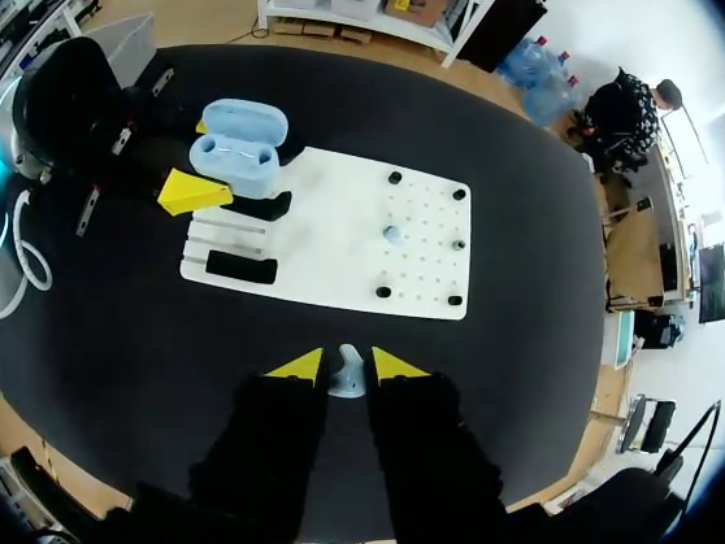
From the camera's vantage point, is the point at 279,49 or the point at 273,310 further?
the point at 279,49

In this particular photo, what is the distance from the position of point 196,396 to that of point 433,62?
72.92 inches

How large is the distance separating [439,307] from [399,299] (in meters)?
0.05

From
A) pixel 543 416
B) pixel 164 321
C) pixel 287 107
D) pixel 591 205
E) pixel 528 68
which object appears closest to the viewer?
pixel 164 321

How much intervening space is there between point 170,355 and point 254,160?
218 millimetres

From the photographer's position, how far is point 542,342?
316 mm

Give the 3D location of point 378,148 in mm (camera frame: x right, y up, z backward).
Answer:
(19, 140, -290)

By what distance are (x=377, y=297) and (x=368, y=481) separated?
0.706ft

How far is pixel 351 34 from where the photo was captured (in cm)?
112.8

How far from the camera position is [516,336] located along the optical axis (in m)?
0.30

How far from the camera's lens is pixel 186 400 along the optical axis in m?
0.21

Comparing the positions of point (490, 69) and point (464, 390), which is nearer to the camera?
point (464, 390)

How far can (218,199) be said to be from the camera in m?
0.12

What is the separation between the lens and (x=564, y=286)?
338mm

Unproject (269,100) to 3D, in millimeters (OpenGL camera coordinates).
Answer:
(-110, 202, -266)

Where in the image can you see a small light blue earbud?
(344, 377)

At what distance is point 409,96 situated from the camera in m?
0.31

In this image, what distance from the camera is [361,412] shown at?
254 millimetres
